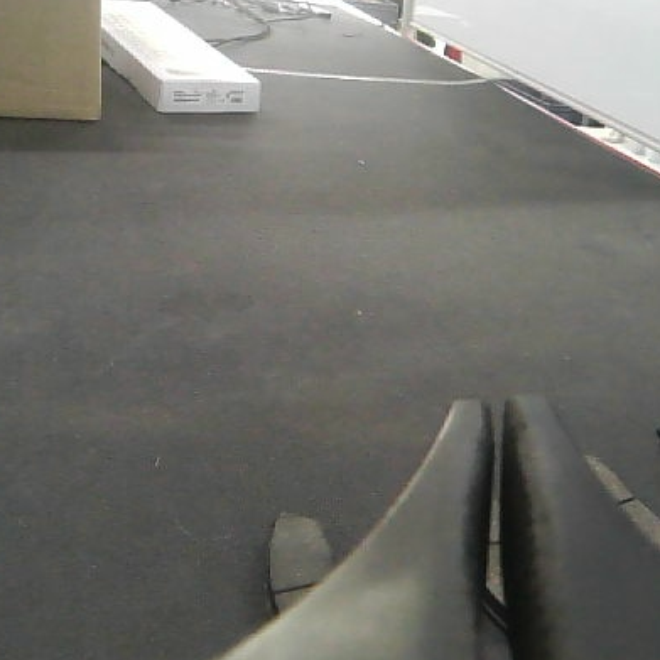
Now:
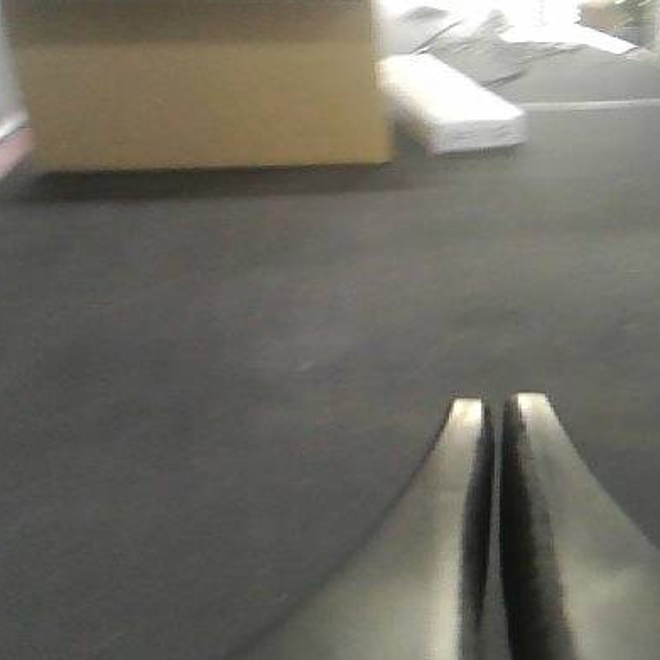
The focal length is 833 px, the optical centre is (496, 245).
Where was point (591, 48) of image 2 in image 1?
[337, 17]
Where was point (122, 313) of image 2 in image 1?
out of view
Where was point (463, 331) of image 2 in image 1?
[171, 317]
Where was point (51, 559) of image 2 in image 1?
out of view
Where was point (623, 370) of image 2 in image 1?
[344, 359]
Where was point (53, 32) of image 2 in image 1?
out of view
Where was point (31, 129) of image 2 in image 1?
out of view
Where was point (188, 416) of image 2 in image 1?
out of view
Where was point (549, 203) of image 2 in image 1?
[281, 179]
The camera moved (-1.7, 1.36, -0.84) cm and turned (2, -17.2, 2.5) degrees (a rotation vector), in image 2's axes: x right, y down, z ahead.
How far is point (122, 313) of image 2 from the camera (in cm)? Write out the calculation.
In image 1: out of view, so can't triangulate
Depth by eye ≈ 73.9 cm
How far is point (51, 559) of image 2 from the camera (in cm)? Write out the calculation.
In image 1: out of view, so can't triangulate
Depth by eye ≈ 46.1 cm
